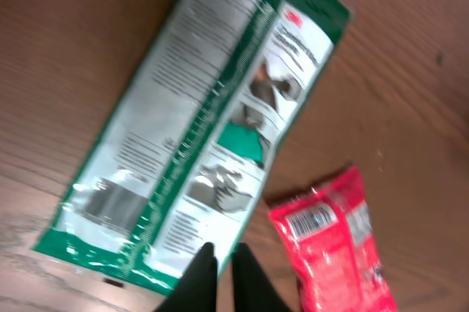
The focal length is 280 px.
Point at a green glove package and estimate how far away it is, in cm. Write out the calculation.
Location: (162, 195)
Endpoints: (126, 92), (268, 171)
Size in pixels = sqrt((268 - 126)**2 + (171 - 92)**2) = 162 px
Physical size ~ 12.8 cm
Depth = focal length * physical size / size in pixels = 280 * 12.8 / 162 = 22.1 cm
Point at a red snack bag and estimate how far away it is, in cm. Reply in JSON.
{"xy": [321, 222], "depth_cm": 24.7}
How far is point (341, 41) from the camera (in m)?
0.278
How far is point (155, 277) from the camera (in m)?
0.221
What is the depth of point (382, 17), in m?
0.294
